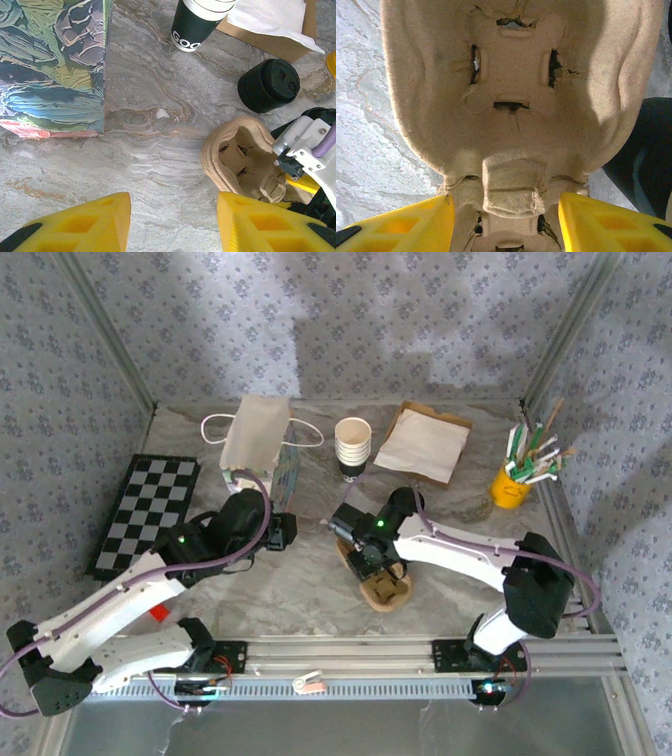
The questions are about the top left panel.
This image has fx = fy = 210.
Query: Give the along-axis distance from the fingertip plane to the black lid at (269, 85). Use centimeters. No need to be exact.
Result: about 27 cm
Query: How far are the pincers' tips from the carrier at (239, 157), in centimeters? No need to be exact.
Result: about 26 cm
Query: left or right to line up w/ the black lid at (269, 85)?
Result: right
